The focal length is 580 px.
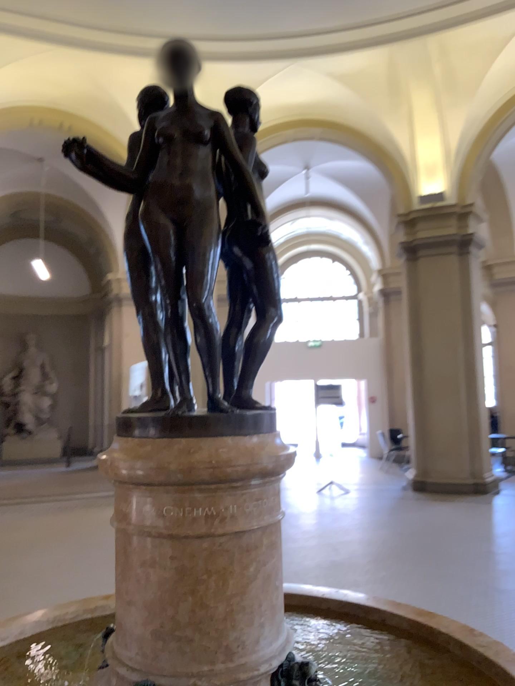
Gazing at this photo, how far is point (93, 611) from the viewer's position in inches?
87.8

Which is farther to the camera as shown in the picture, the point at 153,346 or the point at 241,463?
the point at 153,346

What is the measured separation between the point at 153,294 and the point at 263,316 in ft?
1.05

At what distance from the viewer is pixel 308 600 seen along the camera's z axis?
2312 millimetres

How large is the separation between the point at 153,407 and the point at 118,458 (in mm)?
170

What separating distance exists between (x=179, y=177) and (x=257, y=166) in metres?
0.26

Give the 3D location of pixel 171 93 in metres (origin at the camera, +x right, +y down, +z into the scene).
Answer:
(-0.25, -0.71, 1.66)

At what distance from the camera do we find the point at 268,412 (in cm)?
154

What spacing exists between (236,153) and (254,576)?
110 cm

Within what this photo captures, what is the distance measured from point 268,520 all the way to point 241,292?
655 mm

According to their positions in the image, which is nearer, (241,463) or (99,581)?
(241,463)

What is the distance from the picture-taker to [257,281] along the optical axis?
1.64 meters

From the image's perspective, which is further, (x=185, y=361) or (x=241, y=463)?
(x=185, y=361)

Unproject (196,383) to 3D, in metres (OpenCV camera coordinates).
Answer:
(-0.16, 0.11, 1.46)

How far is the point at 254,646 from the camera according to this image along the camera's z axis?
139 centimetres

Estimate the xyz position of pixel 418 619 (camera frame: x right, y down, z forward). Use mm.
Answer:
(561, 977, 2025)

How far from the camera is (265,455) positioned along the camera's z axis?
1.41 metres

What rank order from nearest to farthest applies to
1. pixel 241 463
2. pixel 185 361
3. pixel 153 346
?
1. pixel 241 463
2. pixel 185 361
3. pixel 153 346

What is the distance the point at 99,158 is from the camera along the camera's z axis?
60.5 inches

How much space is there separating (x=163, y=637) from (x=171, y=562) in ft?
0.56

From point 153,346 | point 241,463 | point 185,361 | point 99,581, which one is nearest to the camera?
point 241,463

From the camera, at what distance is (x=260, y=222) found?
5.11ft

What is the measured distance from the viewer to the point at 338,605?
7.43 feet
